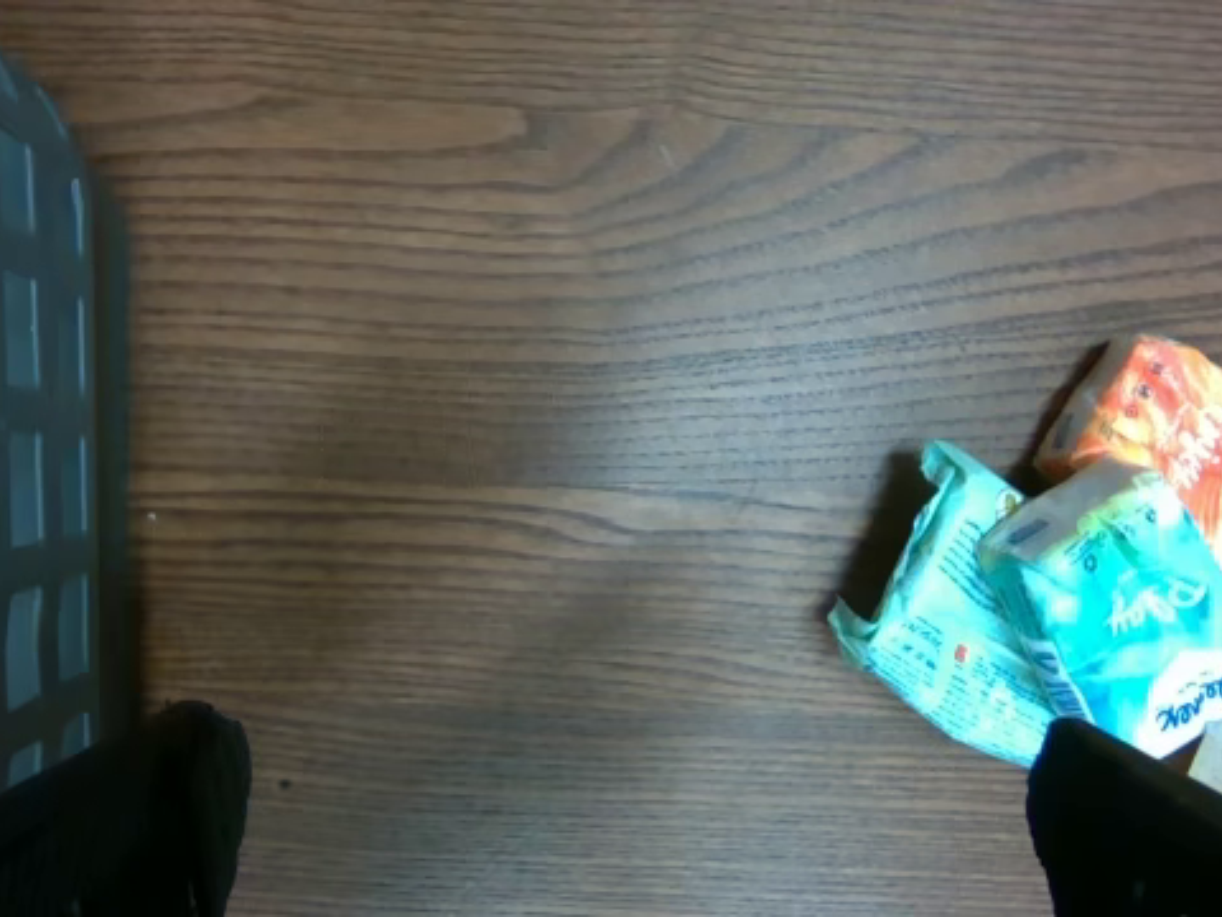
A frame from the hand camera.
teleop here, will the teal pack @ <1095, 559> fit between the pads at 2 cm open?
[A] Yes [B] No
[B]

From end to end, how long is the teal pack @ <1095, 559>?
[A] 7.8 cm [B] 3.9 cm
[A]

